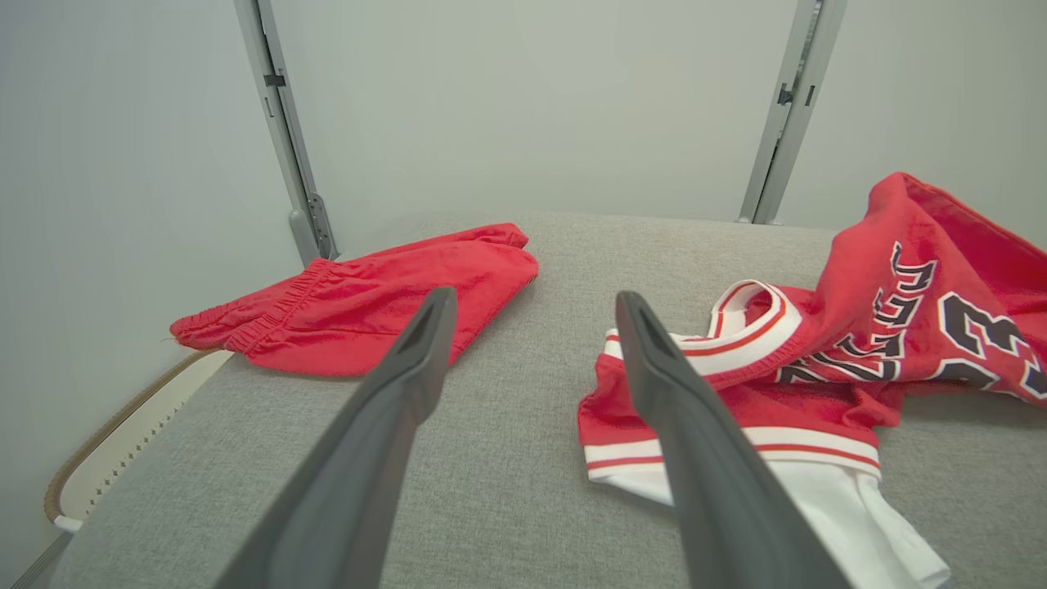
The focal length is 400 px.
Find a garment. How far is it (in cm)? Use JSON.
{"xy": [317, 325], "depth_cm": 29.5}
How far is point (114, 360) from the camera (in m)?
0.48
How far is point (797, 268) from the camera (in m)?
0.38
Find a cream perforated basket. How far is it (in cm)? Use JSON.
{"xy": [88, 473], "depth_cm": 41.9}
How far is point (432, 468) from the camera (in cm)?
21.9
